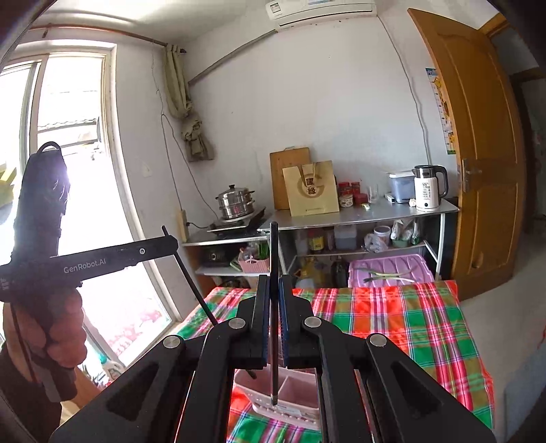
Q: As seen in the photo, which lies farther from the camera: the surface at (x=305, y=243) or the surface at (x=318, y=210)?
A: The surface at (x=305, y=243), I'd say.
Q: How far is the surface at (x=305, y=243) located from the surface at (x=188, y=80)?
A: Around 1.76 metres.
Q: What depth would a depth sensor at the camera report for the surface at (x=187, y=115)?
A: About 1.50 metres from the camera.
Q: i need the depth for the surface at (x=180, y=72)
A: Its depth is about 1.25 metres.
